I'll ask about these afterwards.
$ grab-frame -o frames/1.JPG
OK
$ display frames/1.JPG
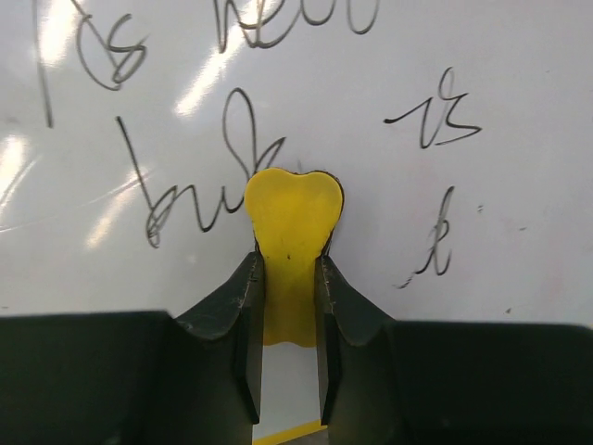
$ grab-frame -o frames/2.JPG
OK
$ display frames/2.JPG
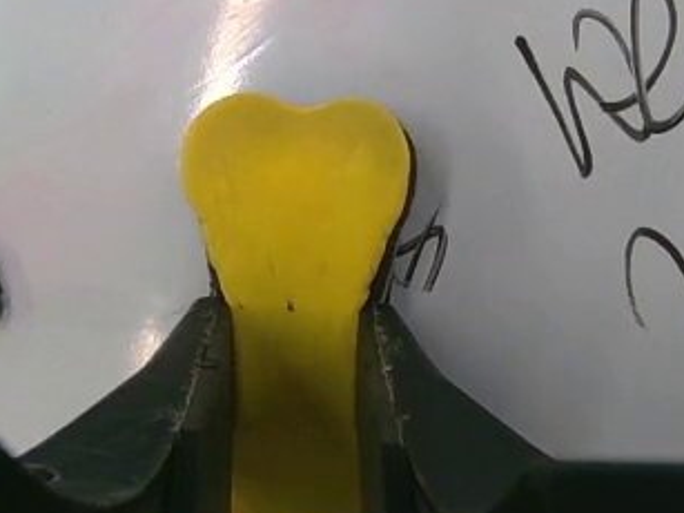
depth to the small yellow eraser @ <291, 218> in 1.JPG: 13.1 centimeters.
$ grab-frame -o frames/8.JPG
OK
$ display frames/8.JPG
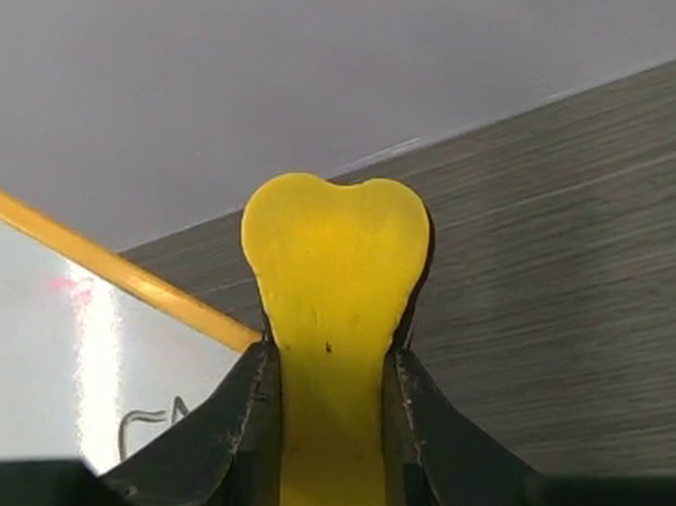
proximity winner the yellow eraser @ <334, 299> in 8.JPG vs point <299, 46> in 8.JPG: The yellow eraser @ <334, 299> in 8.JPG.
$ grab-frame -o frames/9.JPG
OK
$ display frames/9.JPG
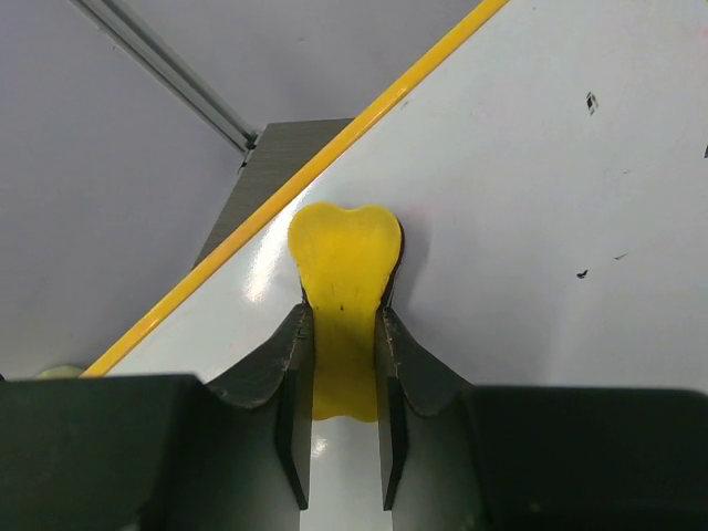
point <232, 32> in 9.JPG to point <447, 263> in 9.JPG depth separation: 28.6 centimeters.
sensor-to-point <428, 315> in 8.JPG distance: 28.3 centimeters.
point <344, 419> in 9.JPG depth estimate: 15.7 centimeters.
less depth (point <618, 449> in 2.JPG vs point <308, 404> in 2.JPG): Point <308, 404> in 2.JPG.
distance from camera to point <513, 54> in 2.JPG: 15.0 centimeters.
